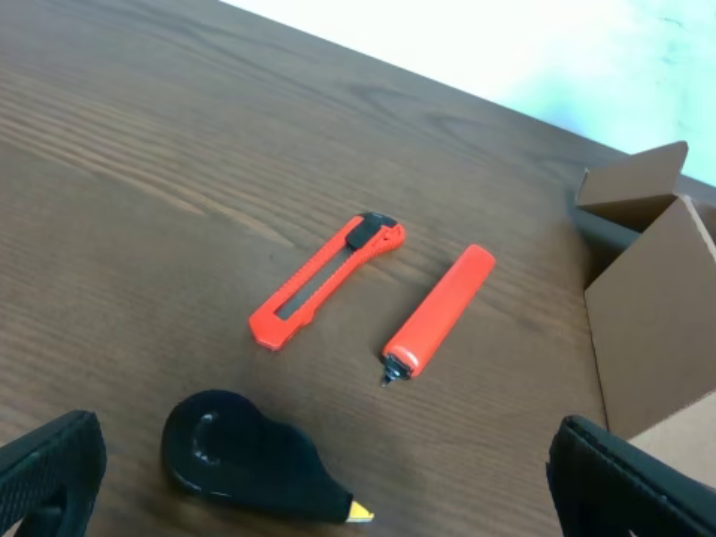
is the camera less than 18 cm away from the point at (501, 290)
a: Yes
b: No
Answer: b: No
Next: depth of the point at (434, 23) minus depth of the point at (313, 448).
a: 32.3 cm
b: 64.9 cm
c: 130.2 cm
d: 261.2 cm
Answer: a: 32.3 cm
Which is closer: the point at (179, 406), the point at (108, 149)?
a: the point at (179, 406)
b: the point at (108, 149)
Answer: a: the point at (179, 406)
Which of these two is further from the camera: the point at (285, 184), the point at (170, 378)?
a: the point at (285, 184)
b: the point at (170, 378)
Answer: a: the point at (285, 184)
